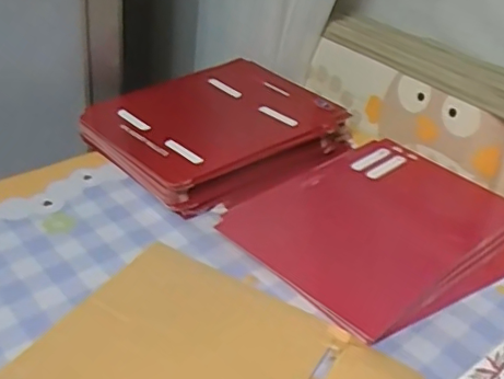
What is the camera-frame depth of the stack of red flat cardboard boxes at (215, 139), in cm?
72.1
